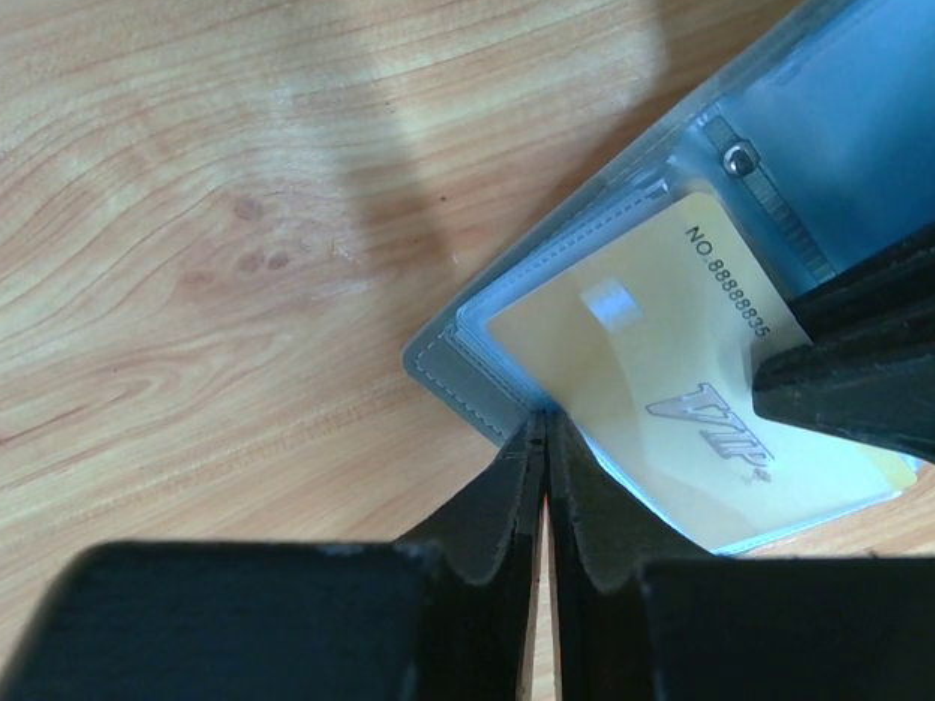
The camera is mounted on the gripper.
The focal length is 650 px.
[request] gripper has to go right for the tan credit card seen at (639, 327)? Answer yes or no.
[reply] Yes
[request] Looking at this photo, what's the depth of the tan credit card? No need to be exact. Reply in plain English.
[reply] Around 13cm.
